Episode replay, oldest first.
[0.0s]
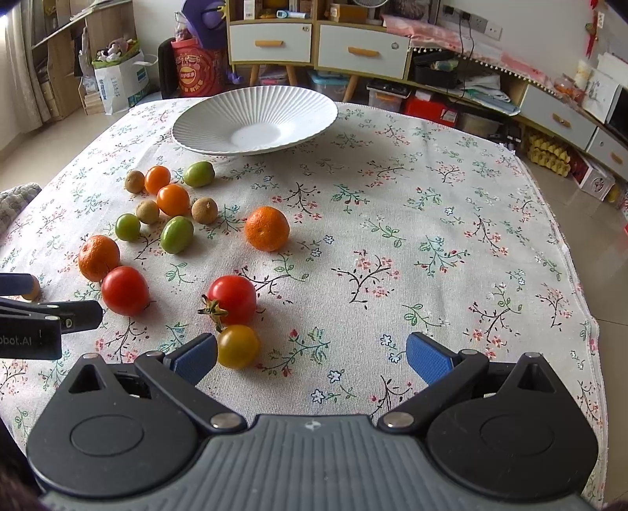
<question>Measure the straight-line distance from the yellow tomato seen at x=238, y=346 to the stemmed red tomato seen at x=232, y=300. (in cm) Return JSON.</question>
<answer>{"answer_cm": 3.1}</answer>
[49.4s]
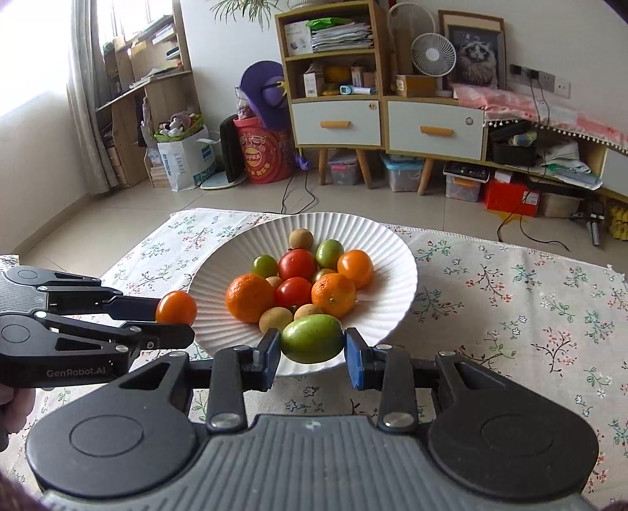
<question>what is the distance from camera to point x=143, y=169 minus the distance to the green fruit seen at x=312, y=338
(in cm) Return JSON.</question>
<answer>{"answer_cm": 173.3}</answer>
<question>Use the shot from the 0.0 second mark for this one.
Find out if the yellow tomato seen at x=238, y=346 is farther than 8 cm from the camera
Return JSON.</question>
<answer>{"answer": true}</answer>
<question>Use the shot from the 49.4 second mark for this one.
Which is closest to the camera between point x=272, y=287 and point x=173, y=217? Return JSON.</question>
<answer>{"answer": "point x=272, y=287"}</answer>
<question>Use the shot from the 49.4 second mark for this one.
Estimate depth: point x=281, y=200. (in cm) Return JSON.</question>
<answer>{"answer_cm": 120.7}</answer>
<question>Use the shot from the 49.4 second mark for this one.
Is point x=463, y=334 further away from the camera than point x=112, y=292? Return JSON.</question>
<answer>{"answer": true}</answer>
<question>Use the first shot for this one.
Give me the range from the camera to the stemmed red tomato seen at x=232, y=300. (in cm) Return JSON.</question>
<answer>{"answer_cm": 18.5}</answer>
